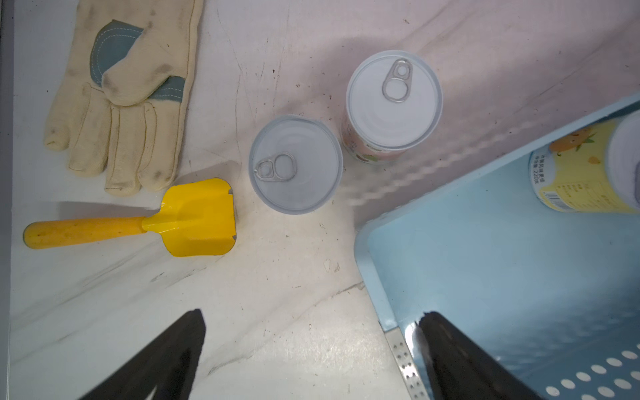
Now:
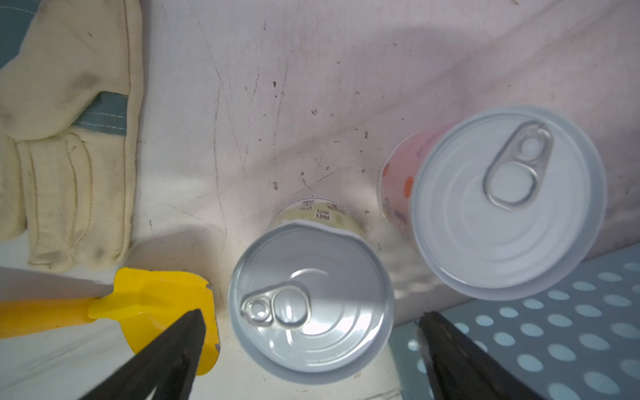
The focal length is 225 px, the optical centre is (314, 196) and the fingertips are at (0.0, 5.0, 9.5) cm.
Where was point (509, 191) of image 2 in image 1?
[396, 93]
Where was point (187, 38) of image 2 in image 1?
[222, 48]
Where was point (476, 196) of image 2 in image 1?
[379, 97]
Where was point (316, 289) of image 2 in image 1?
[299, 157]
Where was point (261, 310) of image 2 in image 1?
[267, 169]
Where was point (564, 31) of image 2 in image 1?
[437, 35]
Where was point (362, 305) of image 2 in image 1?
[326, 164]
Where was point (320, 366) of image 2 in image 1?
[304, 206]
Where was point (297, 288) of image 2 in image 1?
[288, 156]
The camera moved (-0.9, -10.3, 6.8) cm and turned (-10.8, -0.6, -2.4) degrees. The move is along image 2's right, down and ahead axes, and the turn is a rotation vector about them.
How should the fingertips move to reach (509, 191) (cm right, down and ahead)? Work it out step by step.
Same point in image 1: (396, 93)
Lens distortion: small
Without the rotation = (396, 93) rotated by (10.8, 0.6, 2.4) degrees = (414, 40)
Disparity in y = 40 - 191 = -151 px
Pixels from centre = 40 - 196 = -156 px
Depth = (focal length × move down - pixels from centre × move ahead) / disparity = (225 × (-10.3) - (-156) × 6.8) / (-151) = (-2317.5 - (-1060.8)) / (-151) = -1256.7 / (-151) = 8.3 cm
Right of the camera = (x - centre x) × depth / focal length = (509 - 314) × 8.3 / 225 = 7.2 cm
Down from the camera = (y - centre y) × depth / focal length = (191 - 196) × 8.3 / 225 = -0.2 cm
Offset = (right, down, depth) - fingertips = (7.2, -0.2, 8.3) - (0.0, 5.0, 9.5) = (7.2, -5.2, -1.2) cm
Would the fingertips close on that exact spot? no
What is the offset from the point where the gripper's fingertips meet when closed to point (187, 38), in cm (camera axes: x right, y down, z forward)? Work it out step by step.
Same point in image 1: (222, 48)
Lens distortion: small, but non-square pixels can throw off triangulation
Estimated depth ≈ 14.4 cm
Right of the camera ≈ -8.1 cm
Down from the camera ≈ -9.5 cm
Offset = (right, down, depth) - fingertips = (-8.1, -9.5, 14.4) - (0.0, 5.0, 9.5) = (-8.1, -14.5, 4.9) cm
Would the fingertips close on that exact spot? no
